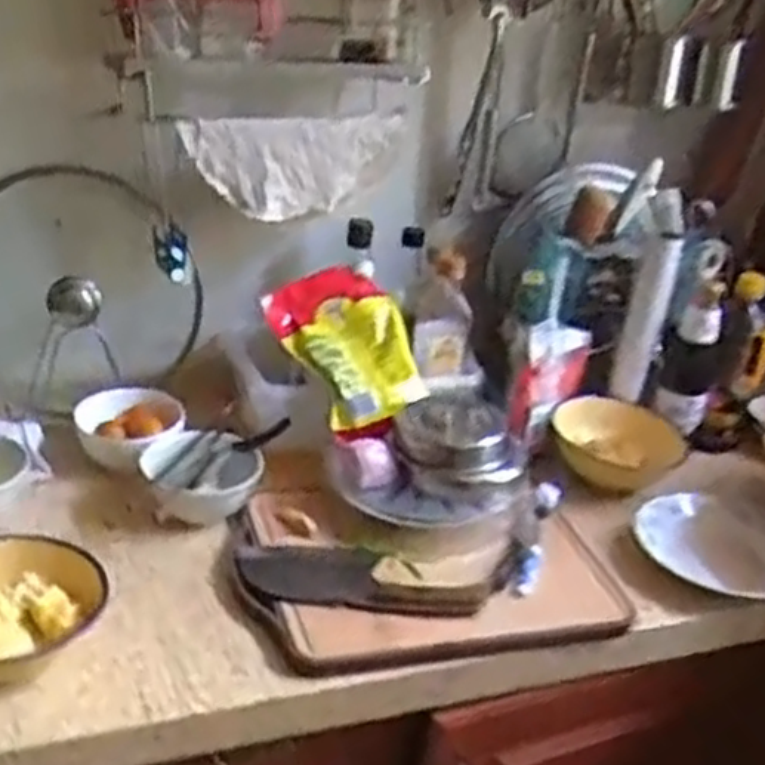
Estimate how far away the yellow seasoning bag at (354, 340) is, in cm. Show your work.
Opposite edges: (291, 282), (384, 435)
Physical span ≈ 21.7 cm
Span in the image = √((384 - 291)² + (435 - 282)²) = 179 px
Focal length ≈ 1020 px
Distance from the camera = focal length × physical span / span in the image = 1020 × 21.7 / 179 = 123.7 cm
